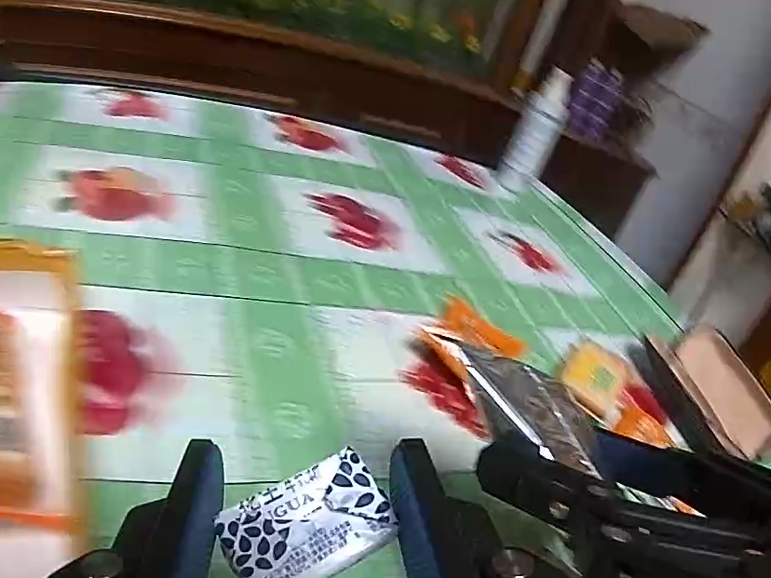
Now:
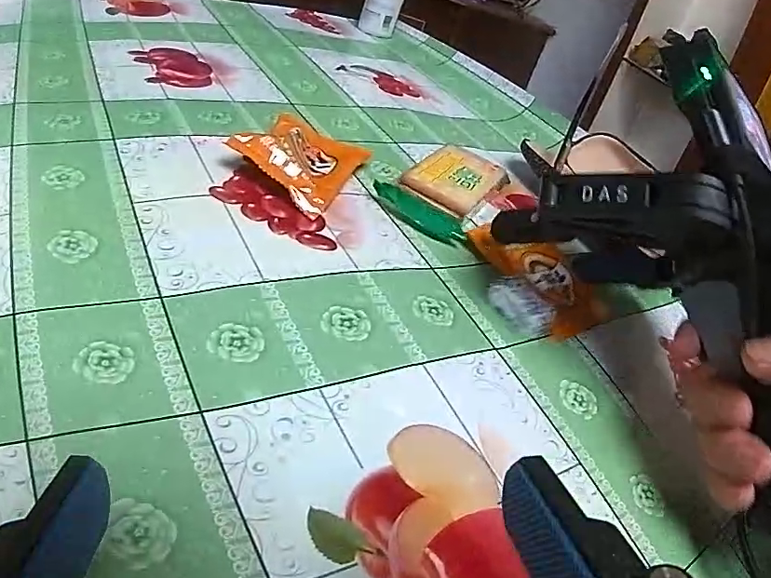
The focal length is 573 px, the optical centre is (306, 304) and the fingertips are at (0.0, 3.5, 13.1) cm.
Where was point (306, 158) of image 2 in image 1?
[477, 349]
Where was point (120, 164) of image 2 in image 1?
[321, 335]
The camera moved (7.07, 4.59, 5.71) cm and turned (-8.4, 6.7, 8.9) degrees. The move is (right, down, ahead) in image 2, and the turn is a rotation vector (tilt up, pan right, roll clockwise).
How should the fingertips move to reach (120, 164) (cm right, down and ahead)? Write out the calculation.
Match in image 1: (321, 335)
Lens distortion: too large to triangulate
Depth: about 29.9 cm
Right of the camera: about -10.3 cm
Down from the camera: about -7.8 cm
From the fingertips = (right, down, depth) - fingertips = (-10.3, -7.8, 29.9) - (0.0, 3.5, 13.1) = (-10.3, -11.3, 16.8) cm
If I closed now, would that point be between the fingertips? no
